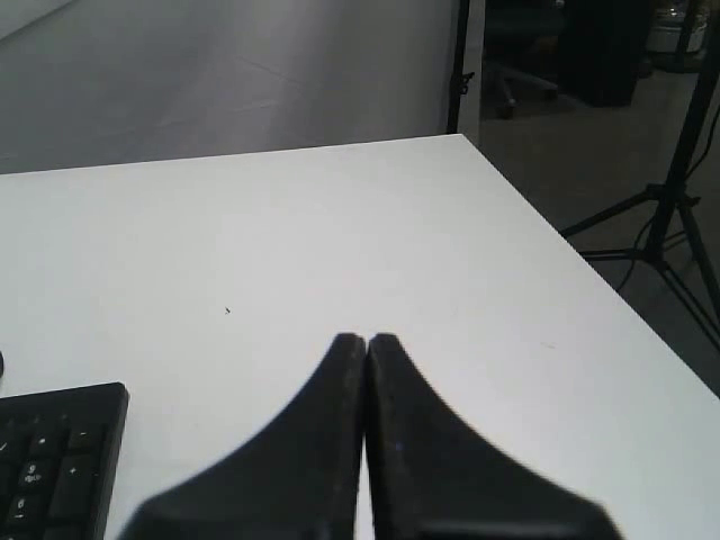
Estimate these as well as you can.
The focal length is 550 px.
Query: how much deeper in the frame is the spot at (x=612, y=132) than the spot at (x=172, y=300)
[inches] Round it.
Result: 87
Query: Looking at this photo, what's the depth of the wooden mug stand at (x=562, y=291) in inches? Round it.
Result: Not in the image
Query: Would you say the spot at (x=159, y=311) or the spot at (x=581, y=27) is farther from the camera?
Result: spot at (x=581, y=27)
